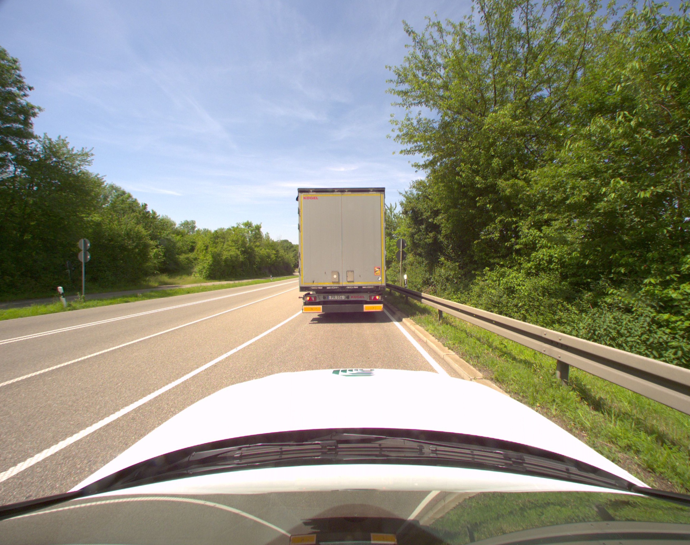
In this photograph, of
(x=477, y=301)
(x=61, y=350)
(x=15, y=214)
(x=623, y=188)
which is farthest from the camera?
(x=15, y=214)

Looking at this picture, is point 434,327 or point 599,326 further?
point 434,327

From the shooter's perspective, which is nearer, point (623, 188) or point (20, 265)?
point (623, 188)

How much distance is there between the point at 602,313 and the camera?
15.2ft

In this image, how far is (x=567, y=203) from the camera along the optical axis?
15.3ft

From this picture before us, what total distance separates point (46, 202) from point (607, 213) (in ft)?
87.8

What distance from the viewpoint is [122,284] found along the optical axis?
24022 millimetres

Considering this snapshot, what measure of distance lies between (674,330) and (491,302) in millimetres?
4359

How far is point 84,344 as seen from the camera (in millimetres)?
5645

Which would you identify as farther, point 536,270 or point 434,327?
point 536,270

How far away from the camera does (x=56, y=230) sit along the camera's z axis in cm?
1853

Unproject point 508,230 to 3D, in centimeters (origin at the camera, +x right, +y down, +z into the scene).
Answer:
(537, -136, 875)

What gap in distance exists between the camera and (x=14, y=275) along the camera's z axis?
630 inches

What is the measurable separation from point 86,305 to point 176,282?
84.7ft

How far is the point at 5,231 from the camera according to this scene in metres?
15.7

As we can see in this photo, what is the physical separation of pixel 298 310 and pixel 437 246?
346 inches

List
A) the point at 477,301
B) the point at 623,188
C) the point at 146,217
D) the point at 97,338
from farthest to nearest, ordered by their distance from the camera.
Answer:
the point at 146,217 > the point at 477,301 > the point at 97,338 > the point at 623,188

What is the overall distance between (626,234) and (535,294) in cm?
253

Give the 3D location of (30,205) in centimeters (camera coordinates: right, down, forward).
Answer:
(-1897, -386, 1534)

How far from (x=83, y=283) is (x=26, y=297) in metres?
4.75

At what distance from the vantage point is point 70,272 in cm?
1937

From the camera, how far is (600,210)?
14.9 feet

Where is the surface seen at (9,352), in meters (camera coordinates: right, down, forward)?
(-6.80, 1.61, 5.15)
